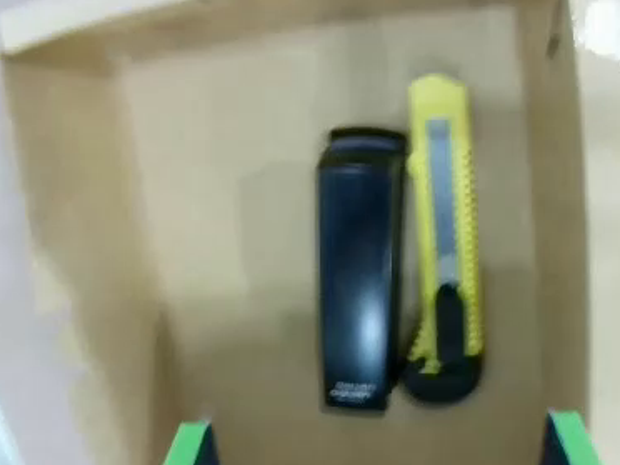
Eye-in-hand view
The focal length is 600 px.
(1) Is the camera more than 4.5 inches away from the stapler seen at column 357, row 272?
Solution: yes
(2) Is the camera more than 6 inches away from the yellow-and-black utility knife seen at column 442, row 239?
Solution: yes
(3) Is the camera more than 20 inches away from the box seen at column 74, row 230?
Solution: no
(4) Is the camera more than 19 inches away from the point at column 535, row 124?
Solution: no
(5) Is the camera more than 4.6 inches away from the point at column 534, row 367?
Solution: yes
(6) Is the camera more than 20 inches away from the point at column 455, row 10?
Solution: no
